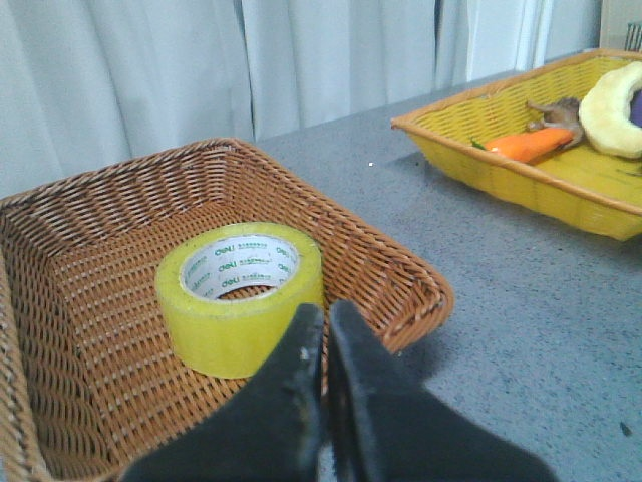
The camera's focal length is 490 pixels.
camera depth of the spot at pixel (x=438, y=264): 42.7cm
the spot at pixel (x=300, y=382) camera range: 7.5cm
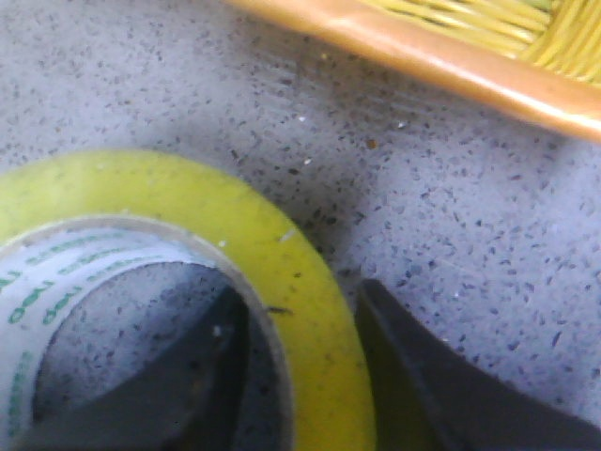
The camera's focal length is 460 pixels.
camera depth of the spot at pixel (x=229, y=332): 8.6cm
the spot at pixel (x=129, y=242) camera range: 11.0cm
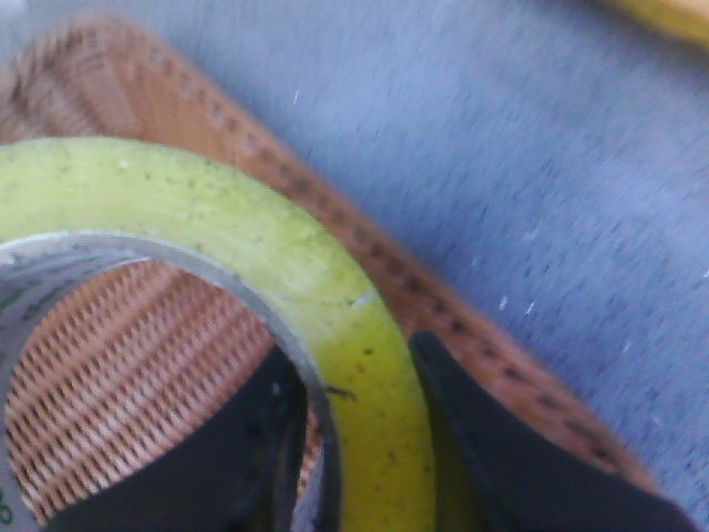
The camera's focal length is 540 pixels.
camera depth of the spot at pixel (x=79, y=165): 8.2cm
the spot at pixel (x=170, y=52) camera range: 24.3cm
